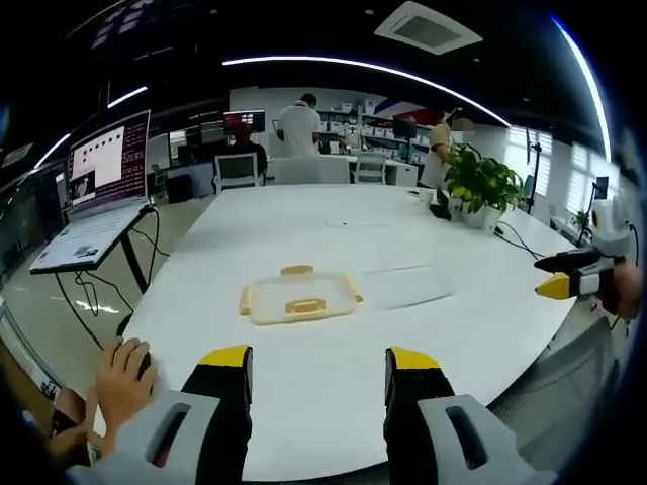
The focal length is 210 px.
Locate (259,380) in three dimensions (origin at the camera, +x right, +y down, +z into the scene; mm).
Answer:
(-75, 160, 221)

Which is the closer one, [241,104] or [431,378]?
[431,378]

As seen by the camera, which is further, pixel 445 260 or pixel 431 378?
pixel 445 260

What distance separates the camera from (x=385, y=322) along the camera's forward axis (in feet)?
1.025

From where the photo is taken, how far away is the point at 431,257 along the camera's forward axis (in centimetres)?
49.5

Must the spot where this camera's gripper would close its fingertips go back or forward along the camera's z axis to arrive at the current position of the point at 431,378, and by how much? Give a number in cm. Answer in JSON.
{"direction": "back", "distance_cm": 5.4}

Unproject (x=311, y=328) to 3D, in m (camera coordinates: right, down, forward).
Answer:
(-0.013, 0.116, 0.302)

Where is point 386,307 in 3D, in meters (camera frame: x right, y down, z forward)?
(0.113, 0.097, 0.343)

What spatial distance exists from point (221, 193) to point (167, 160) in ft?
14.795

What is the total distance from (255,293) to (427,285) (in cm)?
33.5

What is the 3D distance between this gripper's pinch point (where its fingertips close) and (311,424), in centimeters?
14.7

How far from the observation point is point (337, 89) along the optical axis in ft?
14.704

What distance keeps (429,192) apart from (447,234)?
29.8 cm

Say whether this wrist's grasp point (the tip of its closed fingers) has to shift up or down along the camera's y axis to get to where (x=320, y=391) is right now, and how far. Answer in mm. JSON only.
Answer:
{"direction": "down", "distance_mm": 116}

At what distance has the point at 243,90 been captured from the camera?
4.055m

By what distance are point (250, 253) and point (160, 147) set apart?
5.326m

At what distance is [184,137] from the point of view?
3.846 m

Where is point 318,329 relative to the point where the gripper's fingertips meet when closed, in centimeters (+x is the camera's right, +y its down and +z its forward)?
(0.0, 6.6, 17.6)

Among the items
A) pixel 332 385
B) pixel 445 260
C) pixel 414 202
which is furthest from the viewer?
pixel 414 202

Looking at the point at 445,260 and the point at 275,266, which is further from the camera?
the point at 445,260

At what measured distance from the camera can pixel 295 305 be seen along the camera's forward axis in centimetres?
30.4

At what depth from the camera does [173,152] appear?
3.795 meters

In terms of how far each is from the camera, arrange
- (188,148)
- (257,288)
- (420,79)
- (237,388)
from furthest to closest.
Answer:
(188,148), (420,79), (257,288), (237,388)

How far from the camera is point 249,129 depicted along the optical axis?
192.2 centimetres

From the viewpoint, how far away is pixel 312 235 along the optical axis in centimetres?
57.8

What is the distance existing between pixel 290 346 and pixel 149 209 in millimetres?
445

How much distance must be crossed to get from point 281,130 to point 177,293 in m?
2.569
